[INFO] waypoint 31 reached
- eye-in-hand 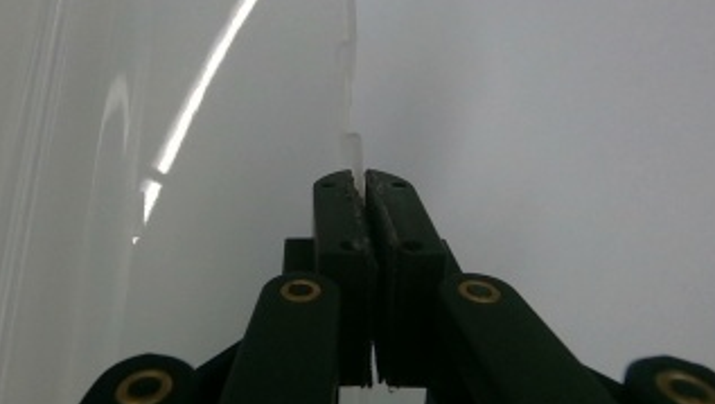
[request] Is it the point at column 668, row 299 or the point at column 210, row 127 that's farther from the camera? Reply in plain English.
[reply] Given the point at column 668, row 299 and the point at column 210, row 127, the farther one from the lens is the point at column 210, row 127.
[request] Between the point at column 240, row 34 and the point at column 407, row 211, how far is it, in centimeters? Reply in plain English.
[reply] The point at column 407, row 211 and the point at column 240, row 34 sit about 12.6 cm from each other.
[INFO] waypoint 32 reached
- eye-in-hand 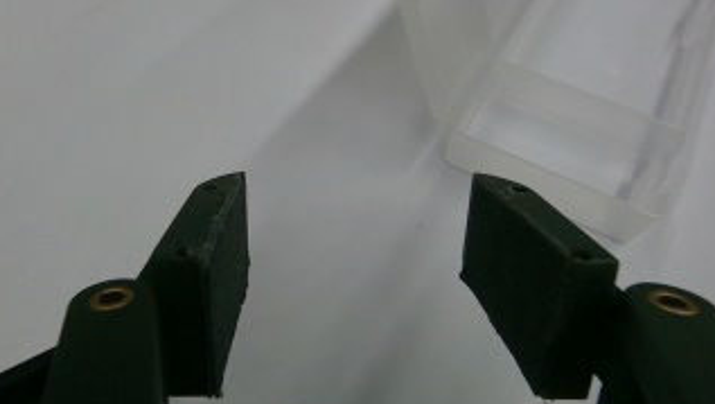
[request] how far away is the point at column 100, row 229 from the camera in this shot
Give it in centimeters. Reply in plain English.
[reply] The point at column 100, row 229 is at a depth of 17.6 cm.
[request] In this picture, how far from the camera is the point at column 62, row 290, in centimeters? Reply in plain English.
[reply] From the viewpoint of this photo, the point at column 62, row 290 is 16.4 cm away.
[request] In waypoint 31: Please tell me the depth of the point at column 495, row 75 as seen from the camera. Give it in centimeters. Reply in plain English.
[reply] The camera is separated from the point at column 495, row 75 by 16.4 cm.
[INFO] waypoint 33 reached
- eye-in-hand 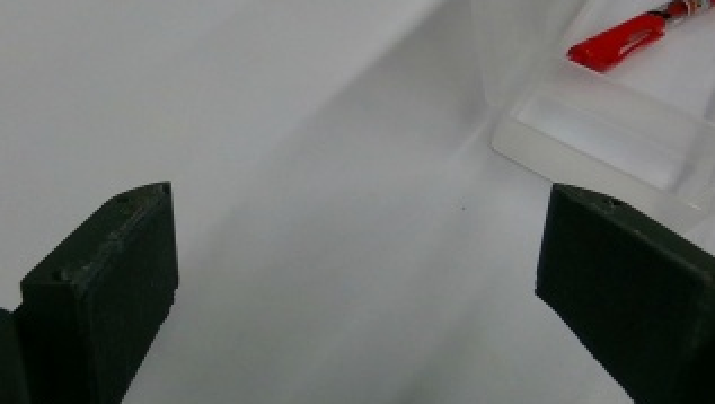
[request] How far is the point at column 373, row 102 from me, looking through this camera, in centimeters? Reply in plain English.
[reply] From the lens, the point at column 373, row 102 is about 20.6 cm away.
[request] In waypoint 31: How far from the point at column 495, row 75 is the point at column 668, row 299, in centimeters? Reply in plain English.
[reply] The real-world distance between the point at column 668, row 299 and the point at column 495, row 75 is approximately 8.2 cm.
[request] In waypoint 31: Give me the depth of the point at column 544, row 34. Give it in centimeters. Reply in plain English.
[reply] The camera's distance to the point at column 544, row 34 comes out to 16.7 cm.
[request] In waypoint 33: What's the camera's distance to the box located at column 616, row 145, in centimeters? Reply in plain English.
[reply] Relative to the camera, the box located at column 616, row 145 sits at a depth of 20.2 cm.
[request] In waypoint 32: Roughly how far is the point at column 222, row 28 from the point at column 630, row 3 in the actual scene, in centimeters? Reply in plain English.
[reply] The segment joining the point at column 222, row 28 and the point at column 630, row 3 has a length of 20.3 cm.
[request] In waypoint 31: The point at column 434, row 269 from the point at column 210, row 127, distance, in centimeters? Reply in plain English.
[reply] distance from the point at column 434, row 269 to the point at column 210, row 127 is roughly 12.4 cm
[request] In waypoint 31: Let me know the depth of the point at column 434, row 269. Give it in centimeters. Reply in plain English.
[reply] Looking through the camera, the point at column 434, row 269 is about 7.7 cm away.
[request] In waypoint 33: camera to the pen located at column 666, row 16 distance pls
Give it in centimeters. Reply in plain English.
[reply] The pen located at column 666, row 16 appears at a camera distance of 23.3 cm.
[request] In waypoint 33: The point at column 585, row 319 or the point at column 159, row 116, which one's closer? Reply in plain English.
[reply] Between the point at column 159, row 116 and the point at column 585, row 319, the one that comes first in depth is the point at column 585, row 319.
